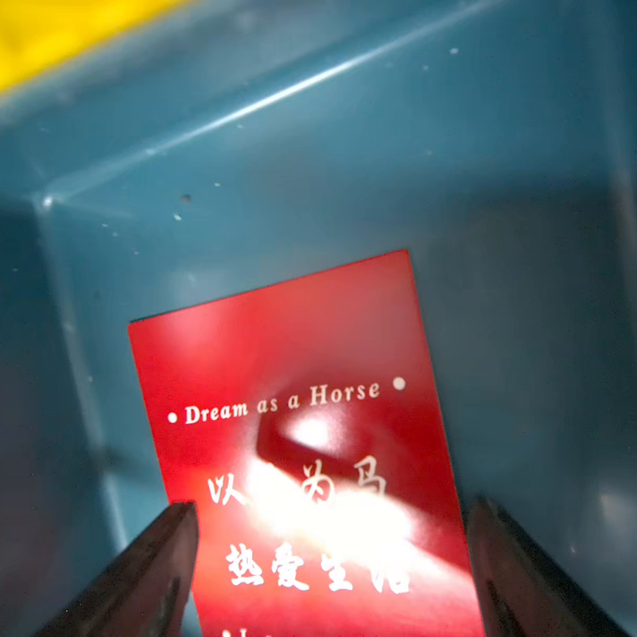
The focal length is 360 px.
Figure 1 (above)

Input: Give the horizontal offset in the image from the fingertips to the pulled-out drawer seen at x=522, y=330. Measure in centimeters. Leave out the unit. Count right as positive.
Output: 4.9
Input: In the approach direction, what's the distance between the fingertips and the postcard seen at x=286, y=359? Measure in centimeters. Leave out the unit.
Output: 3.2
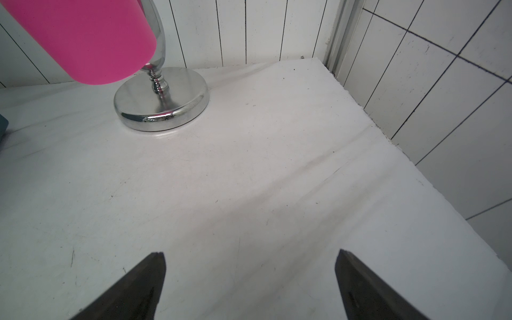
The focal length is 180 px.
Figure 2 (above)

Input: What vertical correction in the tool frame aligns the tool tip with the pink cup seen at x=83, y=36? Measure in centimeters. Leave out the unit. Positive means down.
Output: -10.5
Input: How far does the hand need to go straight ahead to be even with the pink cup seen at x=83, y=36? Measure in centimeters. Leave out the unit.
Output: 8.8
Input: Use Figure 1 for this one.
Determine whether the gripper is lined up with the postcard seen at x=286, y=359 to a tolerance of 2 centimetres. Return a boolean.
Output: false
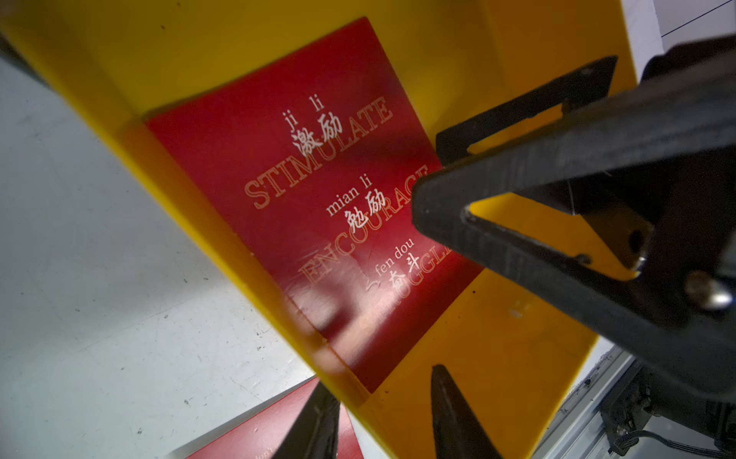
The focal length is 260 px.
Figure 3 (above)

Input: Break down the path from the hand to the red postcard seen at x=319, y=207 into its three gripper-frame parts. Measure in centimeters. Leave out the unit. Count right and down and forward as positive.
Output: (-2.6, -4.7, 3.9)
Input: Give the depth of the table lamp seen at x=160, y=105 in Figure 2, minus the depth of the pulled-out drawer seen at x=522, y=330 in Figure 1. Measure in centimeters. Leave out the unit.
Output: 18.0
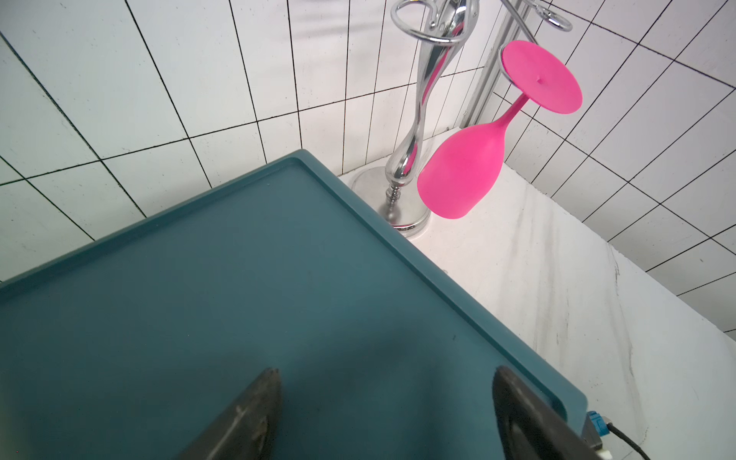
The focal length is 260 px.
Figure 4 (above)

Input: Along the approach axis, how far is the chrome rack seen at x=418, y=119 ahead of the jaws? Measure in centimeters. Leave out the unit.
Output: 29.9
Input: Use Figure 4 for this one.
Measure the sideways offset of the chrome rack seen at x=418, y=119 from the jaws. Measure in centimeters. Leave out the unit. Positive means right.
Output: 5.0
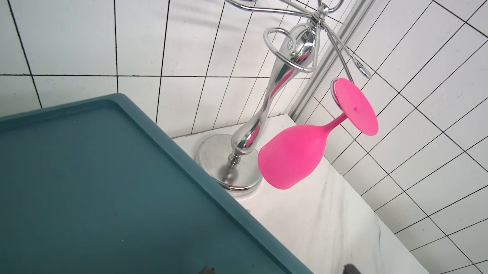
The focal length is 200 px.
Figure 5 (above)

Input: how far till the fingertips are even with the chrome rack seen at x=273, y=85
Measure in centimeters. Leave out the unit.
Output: 23.9
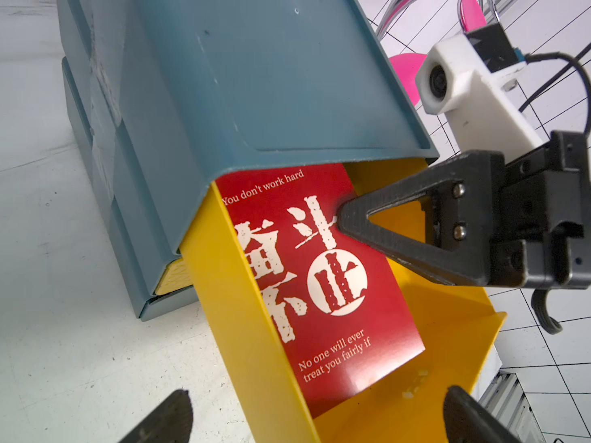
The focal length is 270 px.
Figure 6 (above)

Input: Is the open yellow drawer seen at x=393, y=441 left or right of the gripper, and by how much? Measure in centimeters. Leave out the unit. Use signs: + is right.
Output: 4.2
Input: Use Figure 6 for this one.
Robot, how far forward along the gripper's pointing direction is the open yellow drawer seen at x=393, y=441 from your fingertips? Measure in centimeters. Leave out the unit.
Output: 1.9
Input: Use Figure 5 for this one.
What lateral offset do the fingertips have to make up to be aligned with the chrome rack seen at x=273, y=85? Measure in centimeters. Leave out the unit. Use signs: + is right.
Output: -0.1
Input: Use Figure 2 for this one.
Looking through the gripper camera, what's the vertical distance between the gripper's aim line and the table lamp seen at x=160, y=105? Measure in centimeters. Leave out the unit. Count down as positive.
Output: -3.6
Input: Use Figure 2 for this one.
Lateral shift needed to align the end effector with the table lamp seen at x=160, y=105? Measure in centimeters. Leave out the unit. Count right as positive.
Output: -13.7
